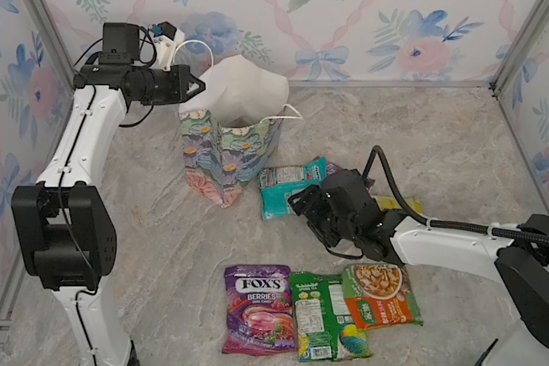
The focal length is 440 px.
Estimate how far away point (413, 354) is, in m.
0.807
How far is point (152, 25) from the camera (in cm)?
79.4
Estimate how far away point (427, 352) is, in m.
0.808
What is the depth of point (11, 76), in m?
0.970
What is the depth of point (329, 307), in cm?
82.7
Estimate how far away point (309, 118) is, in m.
1.164
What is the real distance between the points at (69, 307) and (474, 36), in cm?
109.5
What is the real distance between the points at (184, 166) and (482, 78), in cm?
88.0
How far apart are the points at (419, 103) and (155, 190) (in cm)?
72.1
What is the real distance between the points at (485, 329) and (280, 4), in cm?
81.6
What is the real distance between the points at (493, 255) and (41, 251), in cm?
51.9
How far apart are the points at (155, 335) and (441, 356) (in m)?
0.523
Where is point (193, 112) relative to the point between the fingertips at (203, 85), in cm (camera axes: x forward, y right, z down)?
-6.1, -1.0, 5.7
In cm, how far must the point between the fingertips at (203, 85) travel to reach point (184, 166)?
18.6
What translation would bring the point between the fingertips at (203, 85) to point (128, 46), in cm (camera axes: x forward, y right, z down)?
-16.4, -9.9, -4.7
